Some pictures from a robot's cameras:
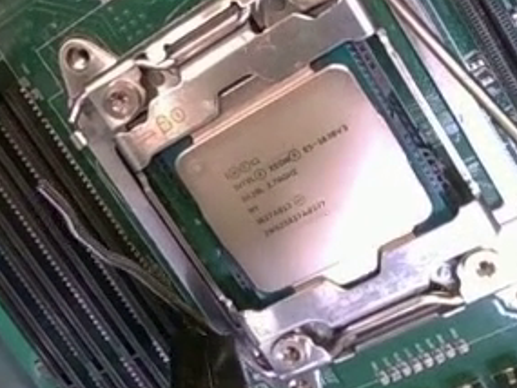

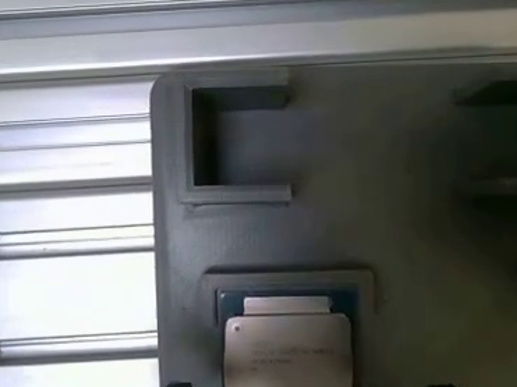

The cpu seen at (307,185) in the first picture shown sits 6.0 inches from the camera.
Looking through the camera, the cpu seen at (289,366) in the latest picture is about 6.9 inches away.
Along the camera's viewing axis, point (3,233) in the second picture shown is 7.9 inches out.
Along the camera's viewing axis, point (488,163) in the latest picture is 7.5 inches out.
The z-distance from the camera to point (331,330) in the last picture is 7.0 inches.
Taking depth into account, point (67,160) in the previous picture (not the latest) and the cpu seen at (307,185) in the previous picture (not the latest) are 2.2 inches apart.
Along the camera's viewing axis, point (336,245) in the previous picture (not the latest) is 6.2 inches out.
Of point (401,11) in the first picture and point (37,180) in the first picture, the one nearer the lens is point (401,11) in the first picture.
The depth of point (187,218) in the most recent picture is 7.6 inches.
